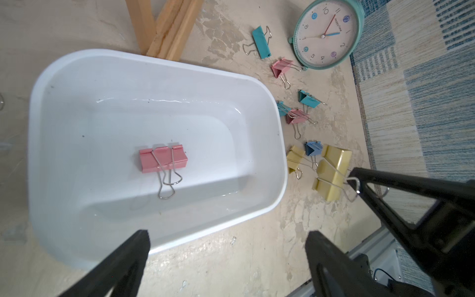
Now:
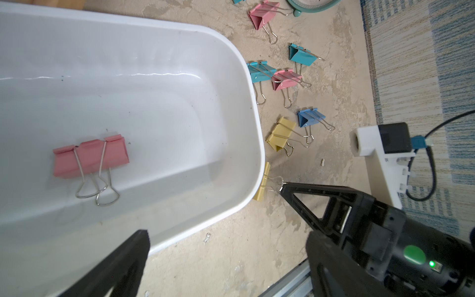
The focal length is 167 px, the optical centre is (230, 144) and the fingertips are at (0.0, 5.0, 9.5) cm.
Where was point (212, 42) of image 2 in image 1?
[254, 87]
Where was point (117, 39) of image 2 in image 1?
[192, 80]
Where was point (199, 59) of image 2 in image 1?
[240, 97]
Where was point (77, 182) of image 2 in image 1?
[148, 178]
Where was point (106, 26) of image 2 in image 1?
[193, 72]
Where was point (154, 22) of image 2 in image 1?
[222, 72]
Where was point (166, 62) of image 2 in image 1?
[217, 97]
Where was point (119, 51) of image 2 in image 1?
[191, 87]
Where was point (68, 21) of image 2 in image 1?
[167, 67]
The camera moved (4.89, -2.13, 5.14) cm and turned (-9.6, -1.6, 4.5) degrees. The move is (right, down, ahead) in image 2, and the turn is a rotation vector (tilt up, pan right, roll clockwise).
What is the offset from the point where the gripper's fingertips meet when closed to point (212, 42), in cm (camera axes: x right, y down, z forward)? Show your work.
Same point in image 1: (254, 87)
Lens distortion: small
Corrected for the turn = (254, 87) rotated by (9.6, 1.6, -4.5) degrees = (255, 51)
Shift in x = 255 - 212 = 43 px
Pixels from centre = 255 - 230 = 25 px
Depth = (focal length × move right - pixels from centre × move ahead) / shift = (167 × 4.89 - 25 × 5.14) / 43 = (816.63 - 128.5) / 43 = 688.13 / 43 = 16.0 cm
Right of the camera ≈ -1.7 cm
Down from the camera ≈ -9.1 cm
Offset = (right, down, depth) - fingertips = (-1.7, -9.1, 16.0) - (0.0, 5.0, 9.5) = (-1.7, -14.1, 6.5) cm
Between the fingers? no
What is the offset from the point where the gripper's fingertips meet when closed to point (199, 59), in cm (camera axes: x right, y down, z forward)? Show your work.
Same point in image 1: (240, 97)
Lens distortion: small
Corrected for the turn = (240, 97) rotated by (9.6, 1.6, -4.5) degrees = (240, 64)
Shift in x = 240 - 199 = 41 px
Pixels from centre = 240 - 230 = 10 px
Depth = (focal length × move right - pixels from centre × move ahead) / shift = (167 × 4.89 - 10 × 5.14) / 41 = (816.63 - 51.4) / 41 = 765.23 / 41 = 18.7 cm
Right of the camera ≈ -3.4 cm
Down from the camera ≈ -8.9 cm
Offset = (right, down, depth) - fingertips = (-3.4, -8.9, 18.7) - (0.0, 5.0, 9.5) = (-3.4, -13.9, 9.2) cm
Between the fingers? no
